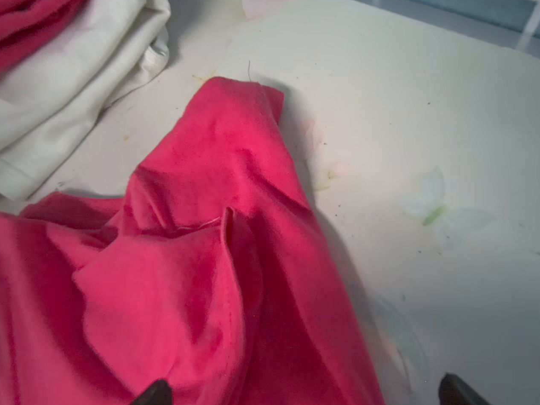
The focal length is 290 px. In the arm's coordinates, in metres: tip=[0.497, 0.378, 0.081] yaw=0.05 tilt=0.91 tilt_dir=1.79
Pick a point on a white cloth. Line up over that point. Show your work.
White cloth: at (36, 108)
Where the gripper would land: (317, 383)
Gap right in the picture ≈ -0.198 m
Gap up in the picture ≈ 0.168 m
Picture right, in the arm's axes = (cos(yaw), sin(yaw)) = (cos(0.05), sin(0.05)) = (0.999, 0.050)
Picture up, in the arm's axes = (-sin(yaw), cos(yaw)) = (-0.050, 0.999)
Move = gap right × picture right + gap up × picture up = -0.198 × (0.999, 0.050) + 0.168 × (-0.050, 0.999) = (-0.206, 0.158) m
Goal = tip + move = (0.497, 0.378) + (-0.206, 0.158) = (0.291, 0.536) m
Distance to move = √((-0.206)² + 0.158²) = 0.260 m
Lined up before the move (within 0.02 m)? 0.260 ≥ 0.02, so no
